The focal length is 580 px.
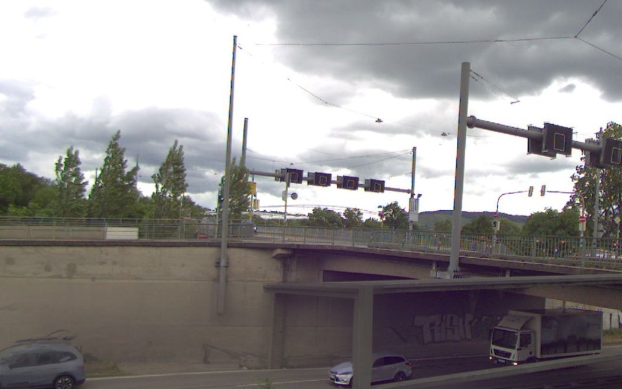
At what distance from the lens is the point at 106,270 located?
32.1 metres

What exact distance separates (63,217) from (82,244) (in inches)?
345

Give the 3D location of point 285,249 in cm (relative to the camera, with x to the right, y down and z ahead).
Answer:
(-153, 322, 3576)

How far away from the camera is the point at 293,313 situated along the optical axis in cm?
3685

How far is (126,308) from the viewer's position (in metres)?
32.4

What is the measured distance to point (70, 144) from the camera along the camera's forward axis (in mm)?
43231

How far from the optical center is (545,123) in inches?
1031

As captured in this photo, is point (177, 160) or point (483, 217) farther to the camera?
point (483, 217)

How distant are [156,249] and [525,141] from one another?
67.0 feet

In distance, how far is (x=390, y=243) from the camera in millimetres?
32577

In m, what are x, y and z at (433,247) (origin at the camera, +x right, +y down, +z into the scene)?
(6.16, 2.55, 28.71)

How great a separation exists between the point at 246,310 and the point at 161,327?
5017 millimetres

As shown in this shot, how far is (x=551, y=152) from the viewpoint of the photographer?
27437mm

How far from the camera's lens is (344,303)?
38.2m

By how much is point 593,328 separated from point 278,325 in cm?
2038

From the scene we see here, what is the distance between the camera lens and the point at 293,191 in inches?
1427

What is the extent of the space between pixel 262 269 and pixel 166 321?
6366 mm

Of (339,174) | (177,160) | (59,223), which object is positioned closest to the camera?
(59,223)

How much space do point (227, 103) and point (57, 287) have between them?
13290 millimetres

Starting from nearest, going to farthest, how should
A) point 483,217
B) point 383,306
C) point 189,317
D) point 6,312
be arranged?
point 6,312, point 189,317, point 383,306, point 483,217

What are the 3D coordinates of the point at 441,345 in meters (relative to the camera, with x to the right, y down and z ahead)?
(9.17, 10.20, 40.18)

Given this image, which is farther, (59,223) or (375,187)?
(375,187)

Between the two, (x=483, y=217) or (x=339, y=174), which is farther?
(x=483, y=217)
